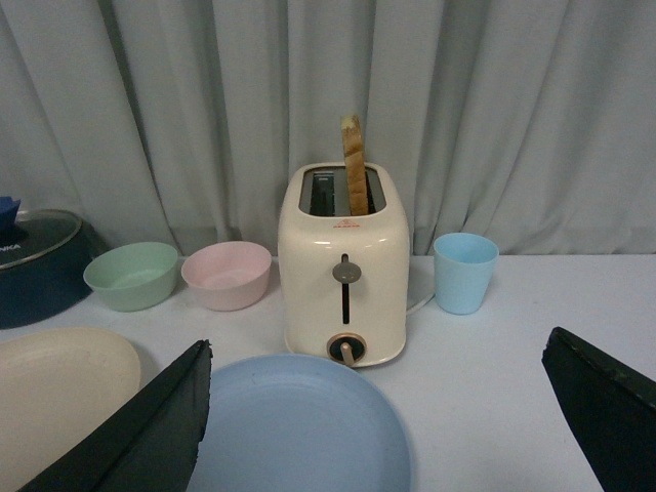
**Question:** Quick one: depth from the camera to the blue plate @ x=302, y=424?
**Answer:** 37.1 cm

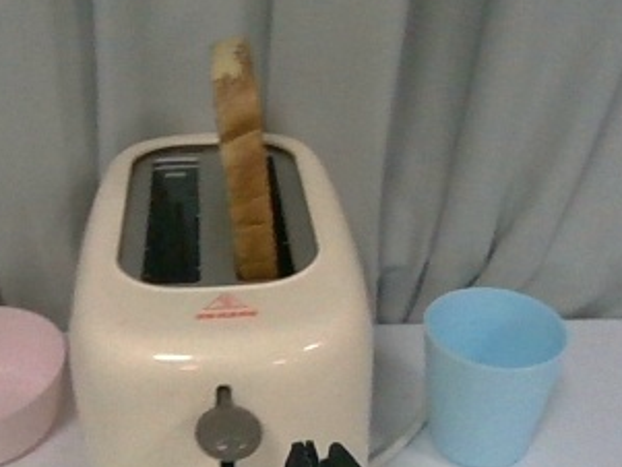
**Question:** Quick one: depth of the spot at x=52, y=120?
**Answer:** 46.0 cm

